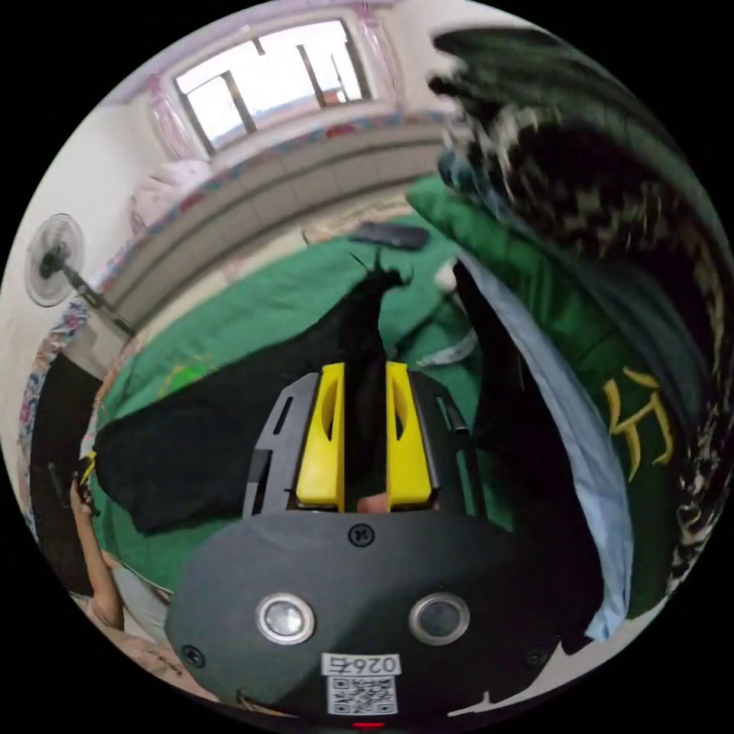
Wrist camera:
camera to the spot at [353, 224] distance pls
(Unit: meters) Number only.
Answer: 0.595
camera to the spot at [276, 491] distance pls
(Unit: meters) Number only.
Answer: 0.060
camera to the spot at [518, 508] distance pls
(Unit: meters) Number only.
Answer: 0.201
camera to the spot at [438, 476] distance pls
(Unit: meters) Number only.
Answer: 0.065
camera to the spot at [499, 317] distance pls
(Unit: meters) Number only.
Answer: 0.180
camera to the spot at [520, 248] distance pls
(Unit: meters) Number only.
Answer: 0.125
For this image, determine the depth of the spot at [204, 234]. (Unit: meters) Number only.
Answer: 0.861
